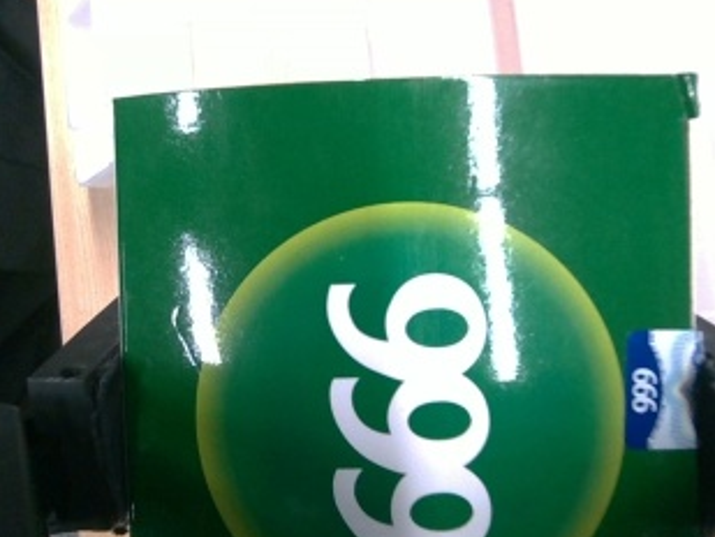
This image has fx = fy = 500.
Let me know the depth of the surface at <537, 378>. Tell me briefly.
About 68 mm from the camera.

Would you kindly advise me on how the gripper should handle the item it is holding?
Hold it by its opposite sides with gentle, even pressure so the packaging isn't crushed.

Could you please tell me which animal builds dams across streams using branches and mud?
The beaver

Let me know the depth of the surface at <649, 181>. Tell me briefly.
68 mm, roughly.

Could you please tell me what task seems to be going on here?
Gripping or picking up a box

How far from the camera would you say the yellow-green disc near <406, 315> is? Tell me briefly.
It's 67 mm away.

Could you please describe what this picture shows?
A shiny green box with a large yellow-edged circle, white numerals and a small blue-and-silver sticker sits between dark gripper jaws, with a pale, bright surface behind it.

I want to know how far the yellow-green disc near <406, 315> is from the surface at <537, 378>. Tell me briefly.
20 mm or so.

